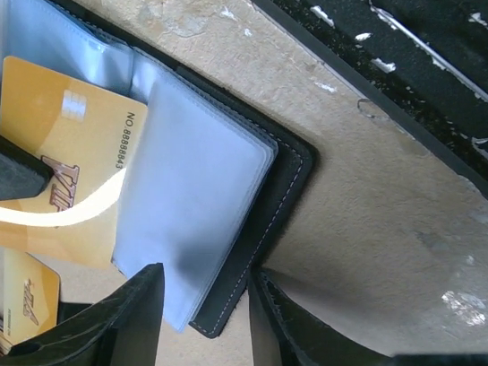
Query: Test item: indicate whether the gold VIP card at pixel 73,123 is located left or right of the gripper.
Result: Should be left.
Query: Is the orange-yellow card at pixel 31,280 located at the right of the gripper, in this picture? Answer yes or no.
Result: no
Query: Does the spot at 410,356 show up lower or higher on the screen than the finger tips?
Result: In the image, the spot at 410,356 appears lower than the finger tips.
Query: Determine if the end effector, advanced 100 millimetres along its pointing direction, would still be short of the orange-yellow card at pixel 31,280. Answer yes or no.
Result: no
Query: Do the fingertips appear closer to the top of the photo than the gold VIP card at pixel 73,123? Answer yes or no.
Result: No.
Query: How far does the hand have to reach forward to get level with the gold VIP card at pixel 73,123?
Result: About 43 millimetres.
